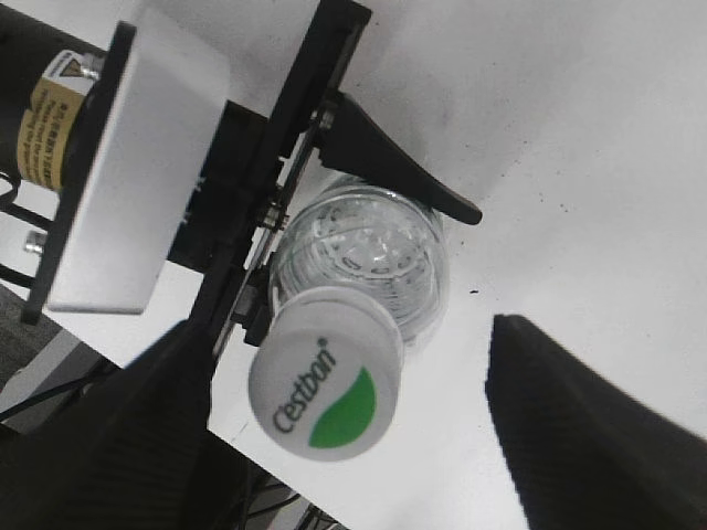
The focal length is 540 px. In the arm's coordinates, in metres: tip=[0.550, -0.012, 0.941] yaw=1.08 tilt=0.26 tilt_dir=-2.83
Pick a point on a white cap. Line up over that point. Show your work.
White cap: at (327, 364)
Going straight down, the gripper lands at: (350, 358)
Error right in the image ≈ -0.002 m
Error up in the image ≈ 0.006 m
Image right, in the arm's axes = (cos(yaw), sin(yaw)) = (cos(1.08), sin(1.08)) = (0.471, 0.882)
Image up, in the arm's axes = (-sin(yaw), cos(yaw)) = (-0.882, 0.471)
Move = error right * image right + error up * image up = -0.002 * (0.471, 0.882) + 0.006 * (-0.882, 0.471) = (-0.006, 0.001) m
Target = tip + move = (0.550, -0.012) + (-0.006, 0.001) = (0.544, -0.011) m
Distance to move = sqrt((-0.006)^2 + 0.001^2) = 0.006 m
Lined up before moving (within 0.02 m)? 0.006 < 0.02, so yes
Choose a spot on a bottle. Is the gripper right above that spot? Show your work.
Bottle: at (359, 276)
Going straight down, the gripper lands at: (350, 358)
Error right in the image ≈ -0.005 m
Error up in the image ≈ 0.004 m
Image right, in the arm's axes = (cos(yaw), sin(yaw)) = (cos(1.08), sin(1.08)) = (0.471, 0.882)
Image up, in the arm's axes = (-sin(yaw), cos(yaw)) = (-0.882, 0.471)
Move = error right * image right + error up * image up = -0.005 * (0.471, 0.882) + 0.004 * (-0.882, 0.471) = (-0.006, -0.003) m
Target = tip + move = (0.550, -0.012) + (-0.006, -0.003) = (0.544, -0.015) m
Distance to move = sqrt((-0.006)^2 + (-0.003)^2) = 0.007 m
Lined up (within 0.02 m)? 0.007 < 0.02, so yes
